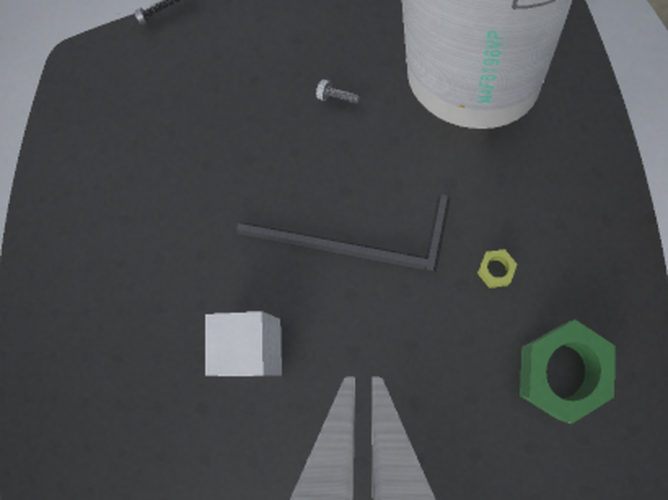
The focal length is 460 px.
[request] I need to know whether the bolt near x=329, y=92 is less than 270 mm from the hand's fingertips.
[A] No
[B] Yes
[reply] B
[request] The nut near x=593, y=380: still ahead of the fingertips after they advance 50 mm in the direction they face?
[A] Yes
[B] No
[reply] B
[request] Is the gripper going to be short of the nut near x=504, y=261 even after moving 100 mm in the direction it points?
[A] Yes
[B] No
[reply] B
